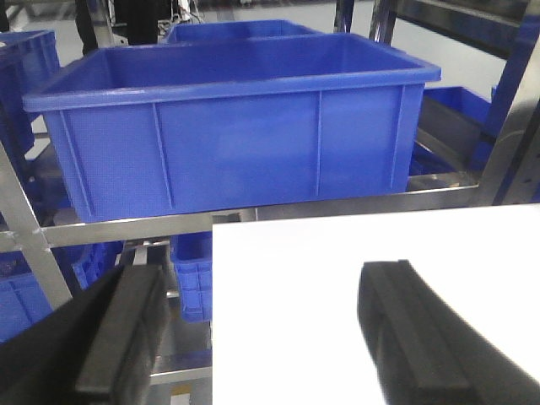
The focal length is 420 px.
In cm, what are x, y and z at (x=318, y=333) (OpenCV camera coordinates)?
(4.9, 12.7, 35.9)

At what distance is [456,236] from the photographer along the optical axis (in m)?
0.448

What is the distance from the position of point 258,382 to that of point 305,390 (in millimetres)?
37

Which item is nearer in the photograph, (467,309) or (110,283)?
(110,283)

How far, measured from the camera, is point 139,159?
50.1 centimetres

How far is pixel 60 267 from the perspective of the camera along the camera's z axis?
1.932 feet

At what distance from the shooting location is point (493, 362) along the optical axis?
3.05 inches

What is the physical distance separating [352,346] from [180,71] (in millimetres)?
592

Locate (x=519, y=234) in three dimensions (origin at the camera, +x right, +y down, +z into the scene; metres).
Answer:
(0.276, 0.052, 0.450)

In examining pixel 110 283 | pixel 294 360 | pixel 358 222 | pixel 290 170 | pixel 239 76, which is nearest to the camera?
pixel 110 283

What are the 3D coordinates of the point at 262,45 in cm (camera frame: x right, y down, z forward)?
(0.4, -26.2, 78.1)

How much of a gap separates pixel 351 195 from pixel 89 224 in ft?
1.136

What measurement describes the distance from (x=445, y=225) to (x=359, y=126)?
0.505 feet

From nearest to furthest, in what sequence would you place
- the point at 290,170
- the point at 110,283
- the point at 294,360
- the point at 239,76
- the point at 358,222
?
the point at 110,283
the point at 294,360
the point at 358,222
the point at 290,170
the point at 239,76

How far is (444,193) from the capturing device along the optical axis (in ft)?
1.979

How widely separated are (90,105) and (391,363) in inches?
17.26

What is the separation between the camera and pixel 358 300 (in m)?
0.120

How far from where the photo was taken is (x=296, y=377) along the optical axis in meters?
0.329

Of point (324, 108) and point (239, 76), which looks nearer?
point (324, 108)

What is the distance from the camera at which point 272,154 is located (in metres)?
0.523

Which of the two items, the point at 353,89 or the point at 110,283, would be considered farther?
the point at 353,89

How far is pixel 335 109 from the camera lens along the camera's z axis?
503 mm

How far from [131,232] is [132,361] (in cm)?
48.3
